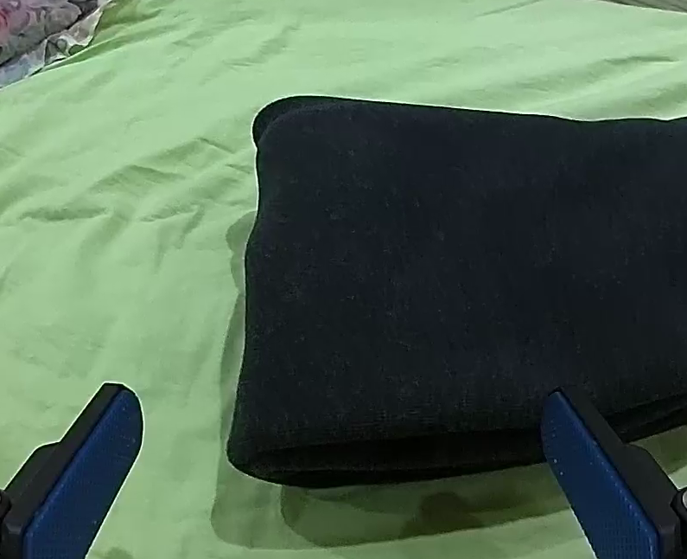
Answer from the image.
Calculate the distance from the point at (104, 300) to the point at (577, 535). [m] 0.215 meters
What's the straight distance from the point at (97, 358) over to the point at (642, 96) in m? 0.408 meters
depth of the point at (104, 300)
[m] 0.225 meters
